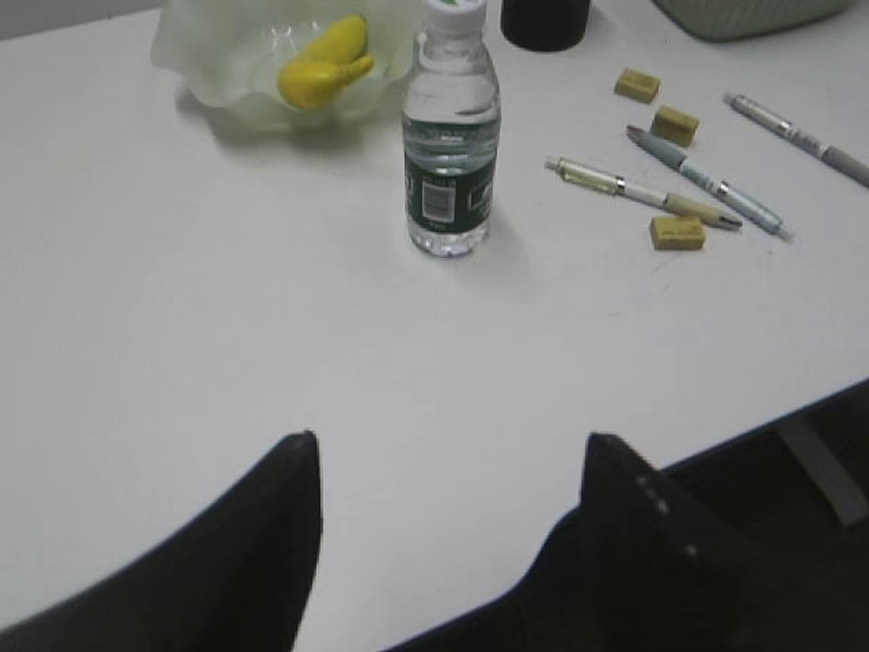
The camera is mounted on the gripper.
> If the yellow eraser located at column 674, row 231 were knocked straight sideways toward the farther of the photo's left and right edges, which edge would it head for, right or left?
left
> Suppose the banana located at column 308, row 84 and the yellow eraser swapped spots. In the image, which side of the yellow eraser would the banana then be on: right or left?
right
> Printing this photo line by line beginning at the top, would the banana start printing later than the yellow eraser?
no
